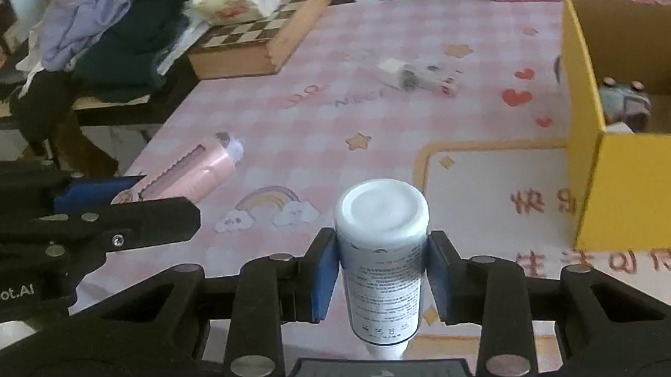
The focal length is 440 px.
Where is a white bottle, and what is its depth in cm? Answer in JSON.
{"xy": [383, 256], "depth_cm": 12.0}
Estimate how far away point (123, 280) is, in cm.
35.6
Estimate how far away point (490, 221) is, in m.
0.343
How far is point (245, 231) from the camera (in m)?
0.383
